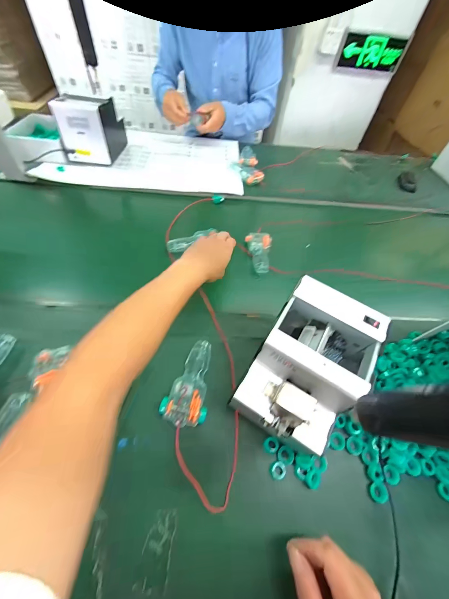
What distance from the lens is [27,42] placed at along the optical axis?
3.908 feet

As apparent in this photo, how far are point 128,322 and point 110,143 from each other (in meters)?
0.707

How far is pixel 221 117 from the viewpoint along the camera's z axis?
0.828 meters

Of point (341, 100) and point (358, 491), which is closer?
point (358, 491)

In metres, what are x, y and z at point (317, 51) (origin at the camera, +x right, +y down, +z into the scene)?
(0.480, -1.280, 1.254)

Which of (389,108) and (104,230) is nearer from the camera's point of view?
(104,230)

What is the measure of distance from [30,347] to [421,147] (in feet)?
6.622

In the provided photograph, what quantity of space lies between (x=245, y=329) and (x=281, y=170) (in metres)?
0.909

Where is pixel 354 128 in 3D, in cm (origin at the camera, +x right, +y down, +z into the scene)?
(81.8, -107.6, 153.3)

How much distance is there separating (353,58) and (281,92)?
37.4 cm

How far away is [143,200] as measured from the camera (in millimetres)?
1001

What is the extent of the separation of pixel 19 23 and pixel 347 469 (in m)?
2.057

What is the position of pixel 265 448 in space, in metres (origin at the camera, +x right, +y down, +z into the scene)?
(0.060, 0.216, 0.354)

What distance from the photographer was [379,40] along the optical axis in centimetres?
120.6

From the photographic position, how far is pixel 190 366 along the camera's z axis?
39.1cm

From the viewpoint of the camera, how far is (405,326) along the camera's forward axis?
546mm

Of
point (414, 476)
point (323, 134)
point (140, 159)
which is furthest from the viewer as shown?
point (323, 134)

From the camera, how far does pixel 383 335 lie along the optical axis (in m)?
0.300

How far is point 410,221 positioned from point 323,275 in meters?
1.290

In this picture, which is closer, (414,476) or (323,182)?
(414,476)

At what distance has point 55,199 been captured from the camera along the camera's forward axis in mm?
827

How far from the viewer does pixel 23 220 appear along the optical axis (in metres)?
0.772

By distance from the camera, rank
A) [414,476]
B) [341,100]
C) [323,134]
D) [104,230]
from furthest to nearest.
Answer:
[323,134]
[341,100]
[104,230]
[414,476]
